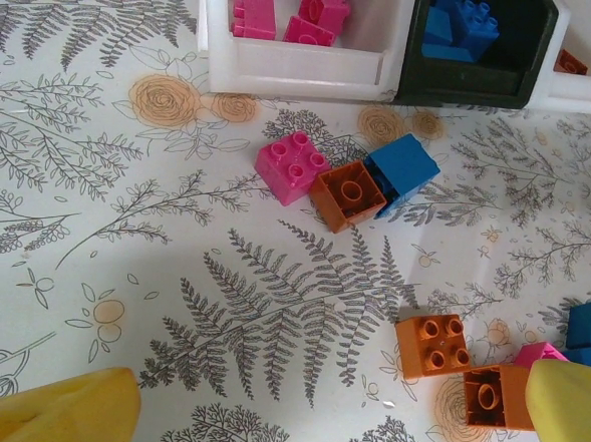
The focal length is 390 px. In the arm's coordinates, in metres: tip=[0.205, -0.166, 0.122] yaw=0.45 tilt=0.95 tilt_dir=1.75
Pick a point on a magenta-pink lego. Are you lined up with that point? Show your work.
Magenta-pink lego: at (288, 164)
Where the gripper would land, going straight down: (252, 406)
Error right in the image ≈ 0.008 m
Error up in the image ≈ 0.125 m
Image right, in the arm's axes = (cos(yaw), sin(yaw)) = (cos(0.45), sin(0.45)) = (0.900, 0.435)
Image up, in the arm's axes = (-sin(yaw), cos(yaw)) = (-0.435, 0.900)
Move = error right × image right + error up × image up = 0.008 × (0.900, 0.435) + 0.125 × (-0.435, 0.900) = (-0.047, 0.116) m
Goal = tip + move = (0.205, -0.166) + (-0.047, 0.116) = (0.158, -0.050) m
Distance to move = √((-0.047)² + 0.116²) = 0.125 m
Lined up (within 0.02 m)? 0.125 ≥ 0.02, so no
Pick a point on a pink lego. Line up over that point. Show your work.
Pink lego: at (549, 351)
Where the gripper would land, going straight down: (252, 406)
Error right in the image ≈ 0.168 m
Error up in the image ≈ 0.028 m
Image right, in the arm's axes = (cos(yaw), sin(yaw)) = (cos(0.45), sin(0.45)) = (0.900, 0.435)
Image up, in the arm's axes = (-sin(yaw), cos(yaw)) = (-0.435, 0.900)
Move = error right × image right + error up × image up = 0.168 × (0.900, 0.435) + 0.028 × (-0.435, 0.900) = (0.139, 0.098) m
Goal = tip + move = (0.205, -0.166) + (0.139, 0.098) = (0.344, -0.068) m
Distance to move = √(0.139² + 0.098²) = 0.170 m
Lined up before moving (within 0.02 m)? 0.170 ≥ 0.02, so no
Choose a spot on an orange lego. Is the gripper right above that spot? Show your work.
Orange lego: at (433, 350)
Where the gripper would land, going straight down: (252, 406)
Error right in the image ≈ 0.092 m
Error up in the image ≈ 0.027 m
Image right, in the arm's axes = (cos(yaw), sin(yaw)) = (cos(0.45), sin(0.45)) = (0.900, 0.435)
Image up, in the arm's axes = (-sin(yaw), cos(yaw)) = (-0.435, 0.900)
Move = error right × image right + error up × image up = 0.092 × (0.900, 0.435) + 0.027 × (-0.435, 0.900) = (0.071, 0.064) m
Goal = tip + move = (0.205, -0.166) + (0.071, 0.064) = (0.276, -0.102) m
Distance to move = √(0.071² + 0.064²) = 0.096 m
Lined up (within 0.02 m)? 0.096 ≥ 0.02, so no
